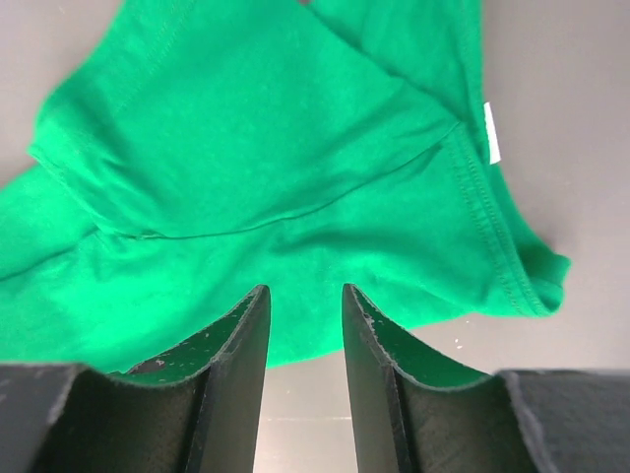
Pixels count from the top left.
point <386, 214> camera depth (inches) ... 8.5
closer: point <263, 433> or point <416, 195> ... point <416, 195>
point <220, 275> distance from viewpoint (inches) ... 9.5
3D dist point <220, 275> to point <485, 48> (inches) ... 7.5
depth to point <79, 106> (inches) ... 8.4
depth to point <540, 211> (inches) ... 8.2
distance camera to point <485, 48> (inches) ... 7.2
